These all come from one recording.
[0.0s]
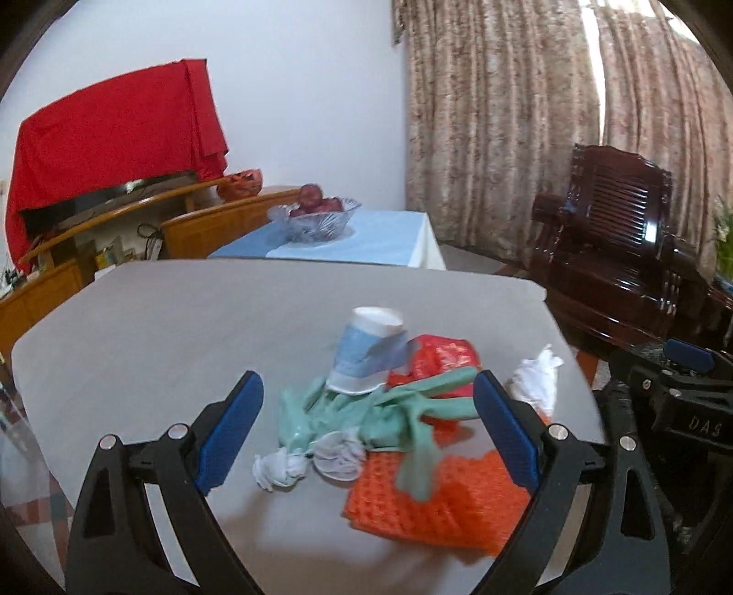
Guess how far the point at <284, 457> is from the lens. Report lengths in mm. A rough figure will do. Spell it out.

one hundred eighty-two millimetres

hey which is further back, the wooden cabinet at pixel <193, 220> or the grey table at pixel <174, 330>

the wooden cabinet

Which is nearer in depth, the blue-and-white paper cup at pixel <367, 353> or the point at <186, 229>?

the blue-and-white paper cup at pixel <367, 353>

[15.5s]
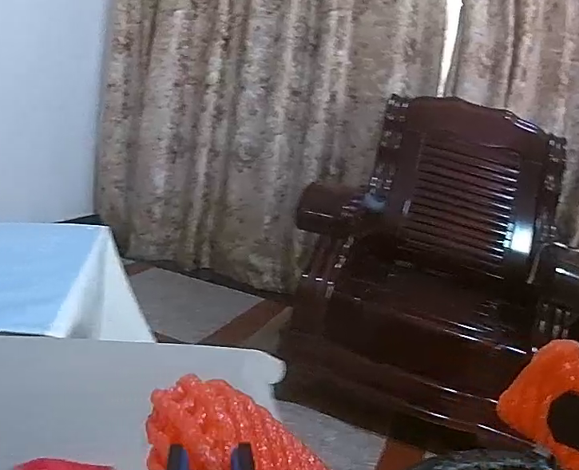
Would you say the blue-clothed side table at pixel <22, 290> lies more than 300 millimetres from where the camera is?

yes

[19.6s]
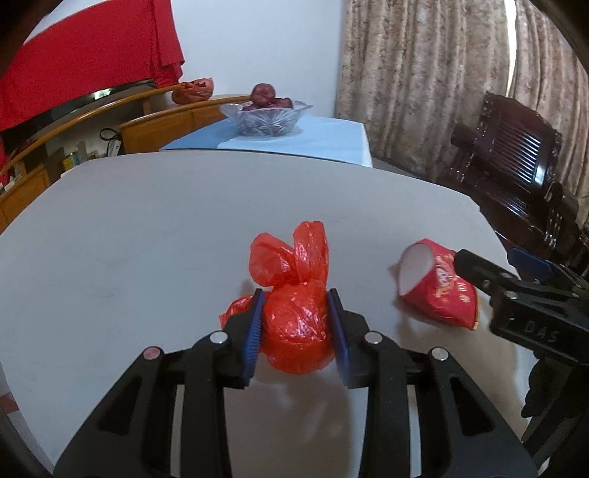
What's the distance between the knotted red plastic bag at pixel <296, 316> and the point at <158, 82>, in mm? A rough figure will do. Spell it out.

one thousand three hundred seven millimetres

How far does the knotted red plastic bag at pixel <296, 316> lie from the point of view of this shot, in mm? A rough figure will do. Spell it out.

ninety-nine millimetres

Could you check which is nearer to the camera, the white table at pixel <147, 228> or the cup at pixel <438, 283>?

the cup

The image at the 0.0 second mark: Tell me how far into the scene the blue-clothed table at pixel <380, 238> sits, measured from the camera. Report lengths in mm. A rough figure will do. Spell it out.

seven hundred forty-three millimetres

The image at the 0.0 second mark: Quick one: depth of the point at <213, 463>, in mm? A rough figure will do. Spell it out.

sixty-two millimetres

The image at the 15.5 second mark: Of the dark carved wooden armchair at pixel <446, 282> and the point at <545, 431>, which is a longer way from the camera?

the dark carved wooden armchair at pixel <446, 282>

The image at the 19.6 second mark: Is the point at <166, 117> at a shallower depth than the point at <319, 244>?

no

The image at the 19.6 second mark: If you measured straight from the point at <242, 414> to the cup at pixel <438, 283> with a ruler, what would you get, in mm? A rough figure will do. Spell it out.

one hundred seventy-five millimetres

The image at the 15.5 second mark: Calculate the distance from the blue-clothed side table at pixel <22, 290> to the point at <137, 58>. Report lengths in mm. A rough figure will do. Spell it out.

two thousand twenty-four millimetres

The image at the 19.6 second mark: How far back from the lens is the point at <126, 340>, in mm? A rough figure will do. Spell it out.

one hundred thirty-seven millimetres

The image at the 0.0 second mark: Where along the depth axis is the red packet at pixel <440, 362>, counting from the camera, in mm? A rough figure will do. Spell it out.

two hundred sixty-one millimetres

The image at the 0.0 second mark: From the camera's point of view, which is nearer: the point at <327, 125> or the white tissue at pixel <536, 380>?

the white tissue at pixel <536, 380>

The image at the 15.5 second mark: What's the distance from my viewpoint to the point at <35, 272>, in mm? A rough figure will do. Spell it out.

seven hundred thirty-six millimetres

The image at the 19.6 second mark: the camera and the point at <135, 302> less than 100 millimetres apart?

no

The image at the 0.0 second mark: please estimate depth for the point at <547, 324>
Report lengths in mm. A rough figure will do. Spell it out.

three hundred sixty-six millimetres

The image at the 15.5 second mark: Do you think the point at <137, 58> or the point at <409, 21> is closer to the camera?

the point at <409, 21>

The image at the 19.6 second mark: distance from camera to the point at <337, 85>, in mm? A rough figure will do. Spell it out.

two thousand fifty-five millimetres

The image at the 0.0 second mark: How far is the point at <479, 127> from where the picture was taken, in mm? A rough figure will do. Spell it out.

one thousand seven hundred forty-nine millimetres

